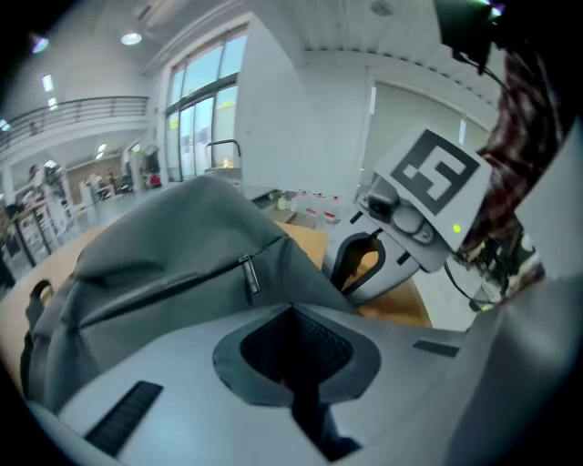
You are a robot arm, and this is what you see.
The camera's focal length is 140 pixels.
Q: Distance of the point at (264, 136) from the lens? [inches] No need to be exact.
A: About 85 inches
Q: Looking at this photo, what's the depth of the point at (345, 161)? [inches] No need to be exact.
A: About 77 inches
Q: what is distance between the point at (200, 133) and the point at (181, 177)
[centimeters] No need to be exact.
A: About 162 centimeters
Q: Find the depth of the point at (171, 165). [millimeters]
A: About 3506 millimeters
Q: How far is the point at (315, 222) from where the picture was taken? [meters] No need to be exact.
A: About 2.28 meters
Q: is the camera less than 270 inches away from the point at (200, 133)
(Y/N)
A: Y
